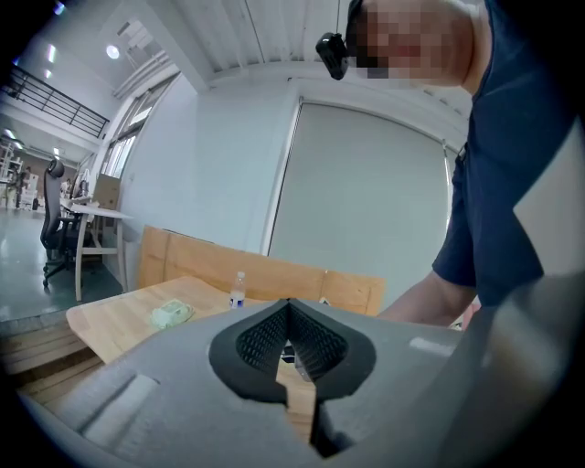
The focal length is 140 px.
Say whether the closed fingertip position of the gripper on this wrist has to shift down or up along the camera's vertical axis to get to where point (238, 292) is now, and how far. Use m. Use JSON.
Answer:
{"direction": "down", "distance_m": 0.214}

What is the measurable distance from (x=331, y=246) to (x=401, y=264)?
662mm

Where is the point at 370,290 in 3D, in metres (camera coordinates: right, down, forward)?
(0.526, 0.385, 0.799)

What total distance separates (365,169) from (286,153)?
689mm

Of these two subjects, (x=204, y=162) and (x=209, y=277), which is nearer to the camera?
(x=209, y=277)

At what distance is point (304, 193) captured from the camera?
1085mm

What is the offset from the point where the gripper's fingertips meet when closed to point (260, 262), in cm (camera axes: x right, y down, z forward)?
(-20.8, 14.4, 75.3)

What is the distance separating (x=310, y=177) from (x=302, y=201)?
0.707ft

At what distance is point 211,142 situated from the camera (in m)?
1.029

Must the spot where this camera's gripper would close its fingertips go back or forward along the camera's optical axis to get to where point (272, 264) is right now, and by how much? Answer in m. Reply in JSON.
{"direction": "forward", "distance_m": 0.746}

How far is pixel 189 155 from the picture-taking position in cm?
105.1

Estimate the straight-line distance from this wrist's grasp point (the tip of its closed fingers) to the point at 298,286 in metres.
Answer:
0.782

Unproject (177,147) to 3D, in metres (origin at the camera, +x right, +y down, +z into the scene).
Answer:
(-1.206, -0.903, 1.081)

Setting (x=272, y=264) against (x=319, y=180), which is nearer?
(x=272, y=264)

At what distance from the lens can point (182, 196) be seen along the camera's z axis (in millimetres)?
1030

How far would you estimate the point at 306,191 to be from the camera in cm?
108.4

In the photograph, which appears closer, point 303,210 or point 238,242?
point 238,242

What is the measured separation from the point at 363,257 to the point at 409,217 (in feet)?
1.906

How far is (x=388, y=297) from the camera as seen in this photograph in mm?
971

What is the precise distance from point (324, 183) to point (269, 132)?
2.031 ft

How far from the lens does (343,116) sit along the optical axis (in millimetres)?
1069

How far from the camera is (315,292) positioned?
0.826 meters

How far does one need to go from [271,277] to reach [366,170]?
1139 mm

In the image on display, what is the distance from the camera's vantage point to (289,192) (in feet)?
3.603

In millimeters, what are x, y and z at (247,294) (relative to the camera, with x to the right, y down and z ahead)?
(-294, 421, 853)
